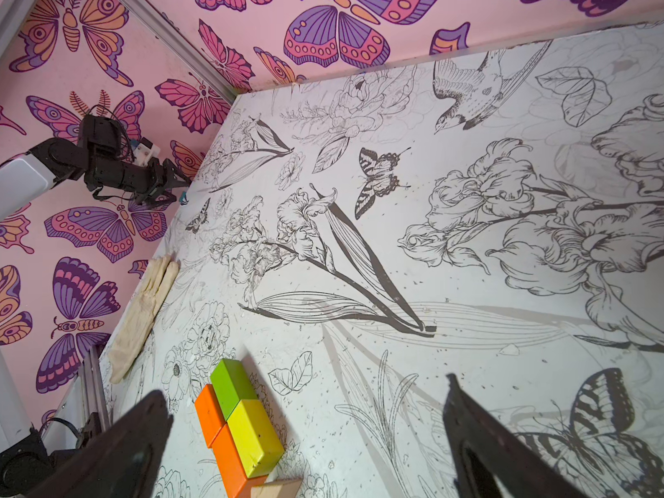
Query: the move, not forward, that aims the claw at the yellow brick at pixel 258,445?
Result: left by 4.4 cm, down by 19.4 cm
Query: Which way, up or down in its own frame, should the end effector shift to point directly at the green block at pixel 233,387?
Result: down
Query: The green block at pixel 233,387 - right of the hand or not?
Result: no
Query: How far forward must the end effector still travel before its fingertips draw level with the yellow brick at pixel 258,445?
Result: about 10.1 cm
